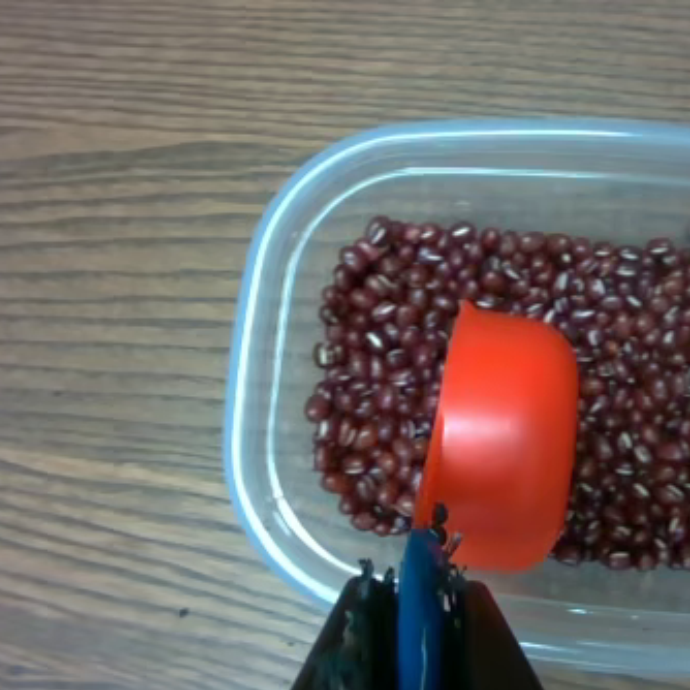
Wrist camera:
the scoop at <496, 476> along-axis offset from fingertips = 4.5 centimeters.
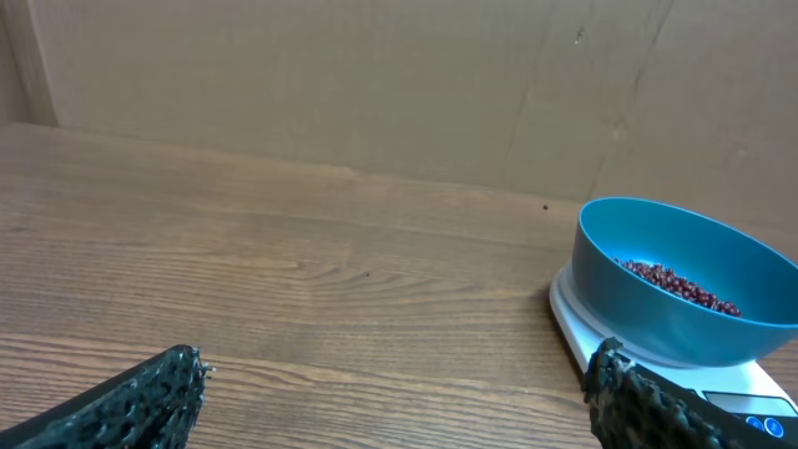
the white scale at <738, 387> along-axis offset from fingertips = 15.0 centimeters.
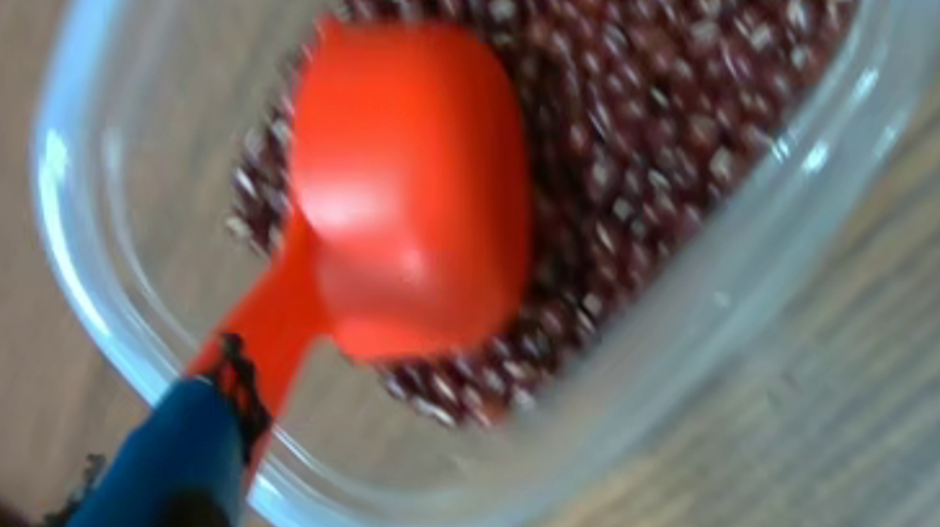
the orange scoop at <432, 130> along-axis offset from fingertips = 5.6 centimeters.
